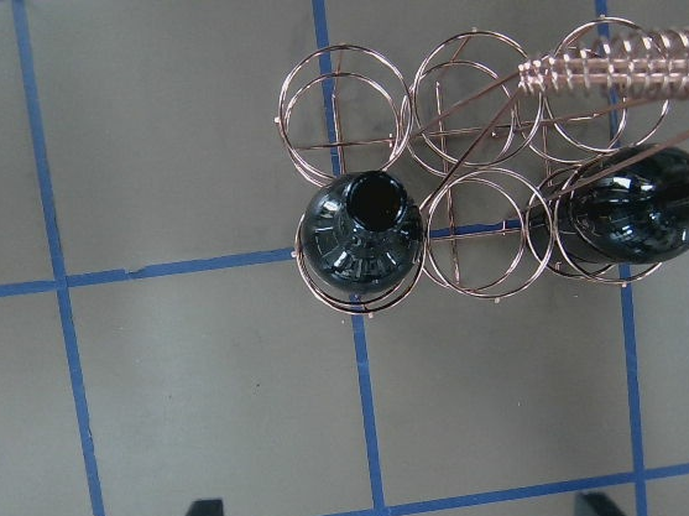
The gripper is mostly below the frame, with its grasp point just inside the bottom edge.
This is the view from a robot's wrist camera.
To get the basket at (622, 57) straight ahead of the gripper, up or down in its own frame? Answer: Up.
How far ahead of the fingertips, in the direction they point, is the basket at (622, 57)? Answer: Roughly 2.6 cm.
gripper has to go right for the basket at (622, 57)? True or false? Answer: true
